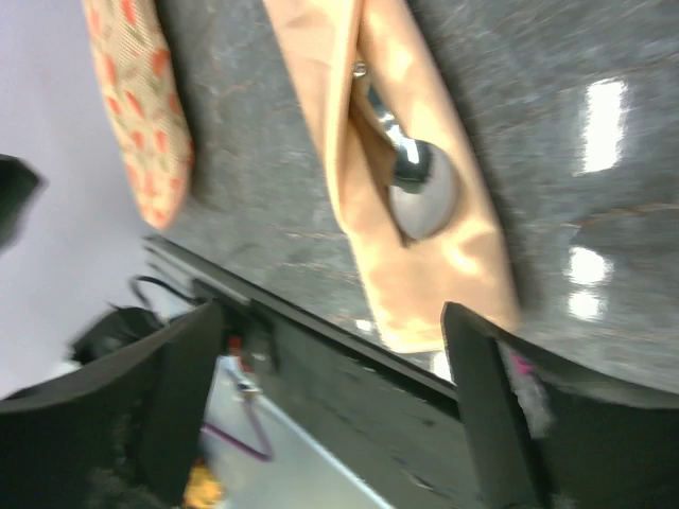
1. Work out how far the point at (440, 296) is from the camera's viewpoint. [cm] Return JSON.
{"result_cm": 20.1}
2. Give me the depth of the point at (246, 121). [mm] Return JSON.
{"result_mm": 339}
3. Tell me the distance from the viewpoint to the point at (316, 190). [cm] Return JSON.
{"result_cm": 29.2}
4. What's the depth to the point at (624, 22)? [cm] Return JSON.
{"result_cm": 13.6}
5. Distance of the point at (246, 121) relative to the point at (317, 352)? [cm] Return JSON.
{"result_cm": 20.1}
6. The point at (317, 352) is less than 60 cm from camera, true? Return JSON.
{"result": true}
